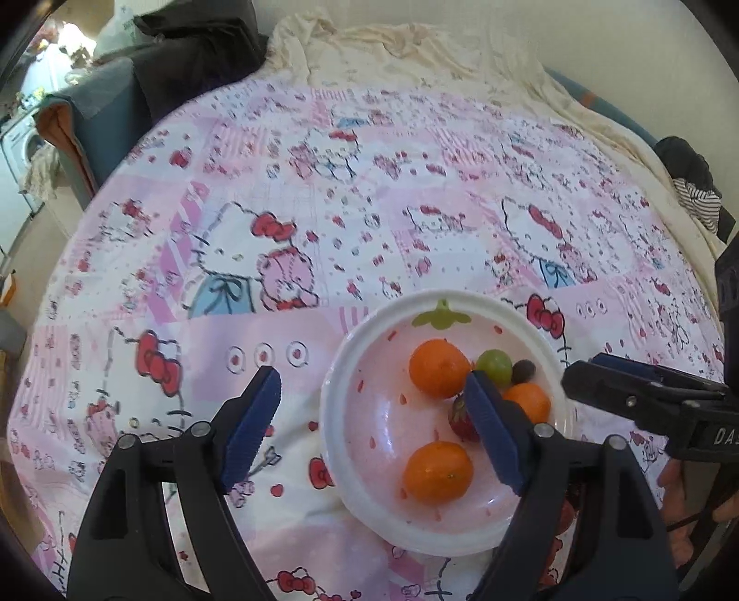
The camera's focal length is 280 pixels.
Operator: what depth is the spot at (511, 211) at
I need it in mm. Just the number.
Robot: 314
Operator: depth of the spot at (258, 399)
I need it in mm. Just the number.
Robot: 91
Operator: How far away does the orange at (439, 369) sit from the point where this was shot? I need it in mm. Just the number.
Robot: 176
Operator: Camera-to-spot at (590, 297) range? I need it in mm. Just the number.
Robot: 253
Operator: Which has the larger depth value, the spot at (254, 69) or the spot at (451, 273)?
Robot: spot at (254, 69)
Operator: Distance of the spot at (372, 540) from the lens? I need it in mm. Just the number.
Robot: 125
